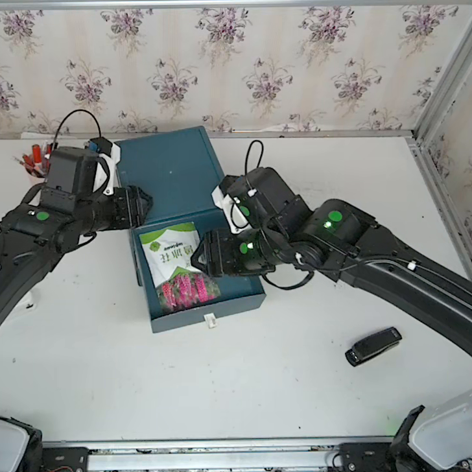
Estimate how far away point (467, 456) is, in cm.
56.7
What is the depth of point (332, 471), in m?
0.75
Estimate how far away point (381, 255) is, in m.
0.49
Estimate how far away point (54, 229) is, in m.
0.57
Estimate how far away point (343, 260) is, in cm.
49.9
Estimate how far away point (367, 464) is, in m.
0.75
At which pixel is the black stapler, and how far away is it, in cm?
(382, 341), 83.7 cm
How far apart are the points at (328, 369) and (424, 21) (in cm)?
76.3
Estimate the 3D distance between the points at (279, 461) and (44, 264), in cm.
52.1
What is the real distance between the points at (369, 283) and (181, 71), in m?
0.76
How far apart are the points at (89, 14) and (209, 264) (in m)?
0.64
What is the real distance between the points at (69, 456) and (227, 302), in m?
0.36
